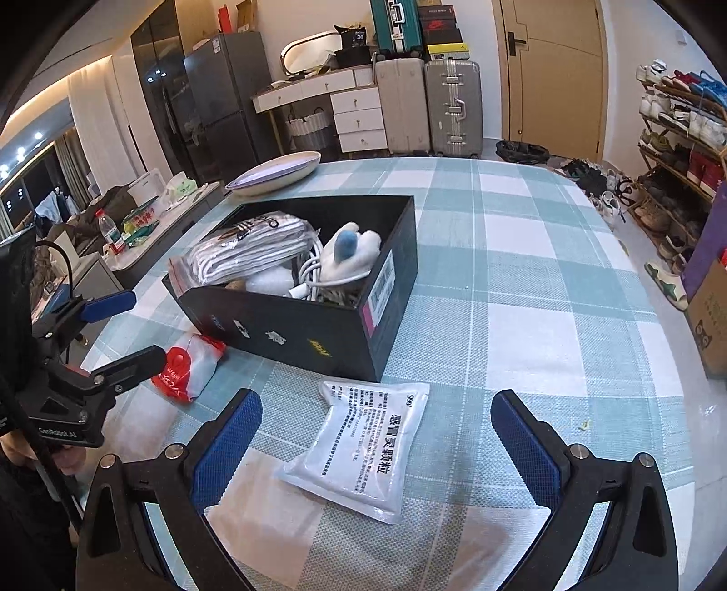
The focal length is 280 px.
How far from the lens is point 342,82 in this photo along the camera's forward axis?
4.513ft

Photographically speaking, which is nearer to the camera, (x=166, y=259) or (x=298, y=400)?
(x=298, y=400)

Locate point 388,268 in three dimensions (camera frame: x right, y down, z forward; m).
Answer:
(0.006, -0.027, 0.158)

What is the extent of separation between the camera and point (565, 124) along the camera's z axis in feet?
4.807

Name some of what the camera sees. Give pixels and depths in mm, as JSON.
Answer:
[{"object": "black box", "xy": [314, 328], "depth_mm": 145}]

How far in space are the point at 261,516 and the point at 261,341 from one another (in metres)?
0.117

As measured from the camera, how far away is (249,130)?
1706 millimetres

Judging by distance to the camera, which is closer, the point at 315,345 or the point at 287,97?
the point at 315,345

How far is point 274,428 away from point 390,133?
1.961m

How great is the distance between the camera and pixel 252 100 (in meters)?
1.532

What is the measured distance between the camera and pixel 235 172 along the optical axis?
2031 millimetres

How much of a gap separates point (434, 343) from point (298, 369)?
9.9 cm

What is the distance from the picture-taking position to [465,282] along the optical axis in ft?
0.755

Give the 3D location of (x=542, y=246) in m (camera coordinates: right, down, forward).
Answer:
(0.174, -0.073, 0.252)

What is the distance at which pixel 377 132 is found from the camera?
5.346 feet

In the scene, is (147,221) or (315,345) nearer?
(315,345)

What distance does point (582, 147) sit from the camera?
154.2 centimetres

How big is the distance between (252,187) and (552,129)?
92.90 inches
